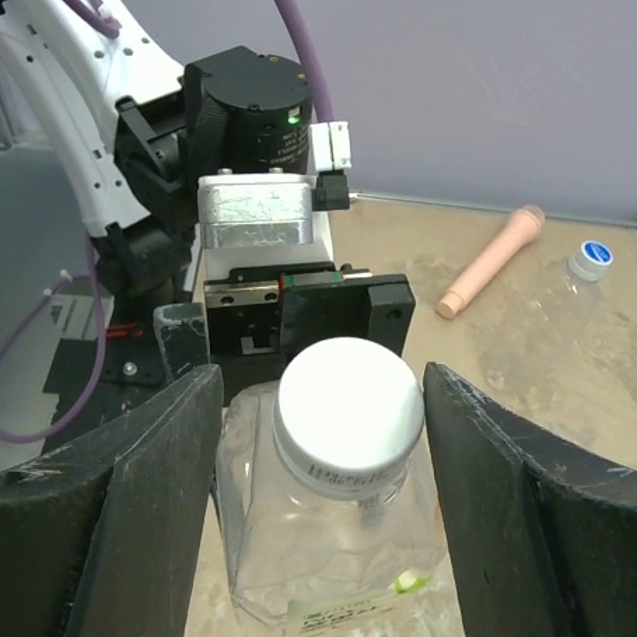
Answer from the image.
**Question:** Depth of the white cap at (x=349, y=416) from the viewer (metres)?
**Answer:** Roughly 0.138 m.

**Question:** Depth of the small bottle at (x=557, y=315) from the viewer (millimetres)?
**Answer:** The small bottle at (x=557, y=315) sits about 537 mm away.

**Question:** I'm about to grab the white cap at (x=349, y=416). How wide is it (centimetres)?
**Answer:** It's about 3.8 cm across.

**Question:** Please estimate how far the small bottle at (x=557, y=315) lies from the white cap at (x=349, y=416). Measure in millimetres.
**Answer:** ~456 mm

